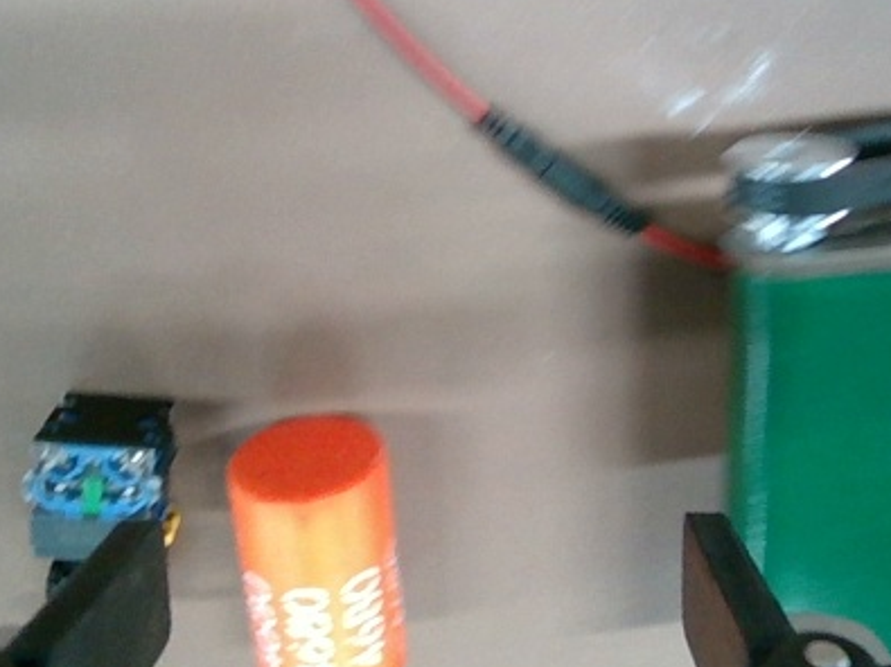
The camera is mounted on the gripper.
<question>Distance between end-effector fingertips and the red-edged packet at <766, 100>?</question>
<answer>no red-edged packet visible</answer>
